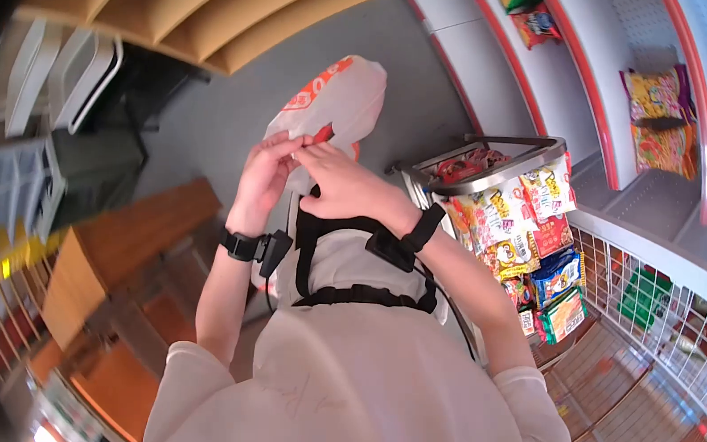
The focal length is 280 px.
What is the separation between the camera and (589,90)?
0.412 meters

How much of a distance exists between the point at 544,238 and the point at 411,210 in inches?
20.26

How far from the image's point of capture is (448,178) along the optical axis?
0.923 metres

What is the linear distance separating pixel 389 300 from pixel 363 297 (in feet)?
0.127

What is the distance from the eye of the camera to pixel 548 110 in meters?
0.704

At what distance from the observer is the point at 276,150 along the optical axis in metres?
0.350

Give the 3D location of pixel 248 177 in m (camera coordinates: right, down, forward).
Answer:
(-0.137, -0.056, 0.337)

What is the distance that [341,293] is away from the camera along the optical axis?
1.310 feet

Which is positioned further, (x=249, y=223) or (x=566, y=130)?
(x=566, y=130)

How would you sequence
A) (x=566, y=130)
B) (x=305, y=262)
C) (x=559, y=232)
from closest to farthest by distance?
(x=305, y=262) → (x=559, y=232) → (x=566, y=130)

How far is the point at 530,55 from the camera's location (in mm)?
640

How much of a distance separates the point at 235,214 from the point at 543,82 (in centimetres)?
97.5

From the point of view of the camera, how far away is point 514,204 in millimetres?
530

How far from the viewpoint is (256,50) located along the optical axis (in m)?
1.285

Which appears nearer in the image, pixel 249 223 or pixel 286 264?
pixel 249 223

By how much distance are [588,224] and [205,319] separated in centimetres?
87.6

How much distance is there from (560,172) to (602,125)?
0.185 m

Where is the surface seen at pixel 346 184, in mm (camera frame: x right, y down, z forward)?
(-9, -44, 330)

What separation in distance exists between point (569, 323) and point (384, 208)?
671mm

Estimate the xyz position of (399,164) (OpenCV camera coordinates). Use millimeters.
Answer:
(208, -261, 1224)

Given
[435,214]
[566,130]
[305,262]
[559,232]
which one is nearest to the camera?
[435,214]

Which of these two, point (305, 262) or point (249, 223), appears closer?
point (249, 223)

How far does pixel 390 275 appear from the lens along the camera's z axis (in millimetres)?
424
